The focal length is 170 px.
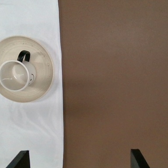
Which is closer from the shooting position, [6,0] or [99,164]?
[6,0]

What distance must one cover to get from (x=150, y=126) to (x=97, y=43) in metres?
0.357

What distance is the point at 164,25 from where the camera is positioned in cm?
56.1

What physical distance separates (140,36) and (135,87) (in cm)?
17.6

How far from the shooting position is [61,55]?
0.600 metres

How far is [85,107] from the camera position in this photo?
2.054ft

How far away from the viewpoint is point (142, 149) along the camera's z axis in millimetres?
638

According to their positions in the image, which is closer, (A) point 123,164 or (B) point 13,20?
(B) point 13,20

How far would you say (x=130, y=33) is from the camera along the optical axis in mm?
573

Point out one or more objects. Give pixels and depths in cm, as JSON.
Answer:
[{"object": "gray plate", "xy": [43, 86], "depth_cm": 61.1}, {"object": "white mug", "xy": [16, 75], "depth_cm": 61.1}]

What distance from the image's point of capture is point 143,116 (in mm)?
617

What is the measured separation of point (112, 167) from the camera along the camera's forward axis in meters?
0.660

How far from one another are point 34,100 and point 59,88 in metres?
0.097

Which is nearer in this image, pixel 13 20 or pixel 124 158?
pixel 13 20

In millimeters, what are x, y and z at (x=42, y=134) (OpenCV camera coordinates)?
(-158, 190, 646)

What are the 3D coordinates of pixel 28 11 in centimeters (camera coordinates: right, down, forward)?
(-18.1, -24.0, 57.9)

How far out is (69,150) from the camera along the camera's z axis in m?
0.659

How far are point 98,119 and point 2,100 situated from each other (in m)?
0.361
